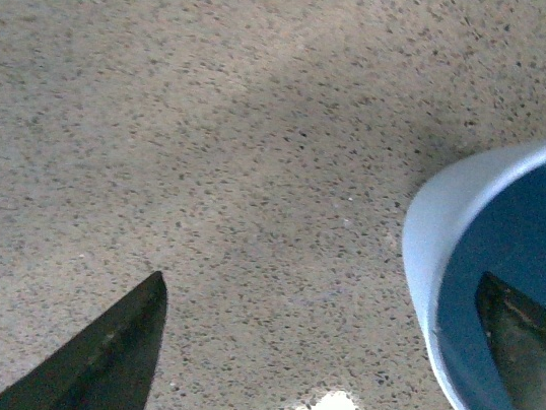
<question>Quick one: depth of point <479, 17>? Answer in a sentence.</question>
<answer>The z-distance from the camera to point <479, 17> is 17.7 centimeters.</answer>
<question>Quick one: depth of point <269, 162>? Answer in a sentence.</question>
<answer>The z-distance from the camera to point <269, 162> is 20.1 centimeters.</answer>
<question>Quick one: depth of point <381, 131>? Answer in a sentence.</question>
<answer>The z-distance from the camera to point <381, 131> is 18.9 centimeters.</answer>
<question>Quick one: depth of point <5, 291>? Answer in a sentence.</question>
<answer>The z-distance from the camera to point <5, 291> is 23.9 centimeters.</answer>
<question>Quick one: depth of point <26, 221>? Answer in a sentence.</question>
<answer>The z-distance from the camera to point <26, 221> is 23.2 centimeters.</answer>
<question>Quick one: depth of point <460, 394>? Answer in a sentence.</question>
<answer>The z-distance from the camera to point <460, 394> is 9.7 centimeters.</answer>
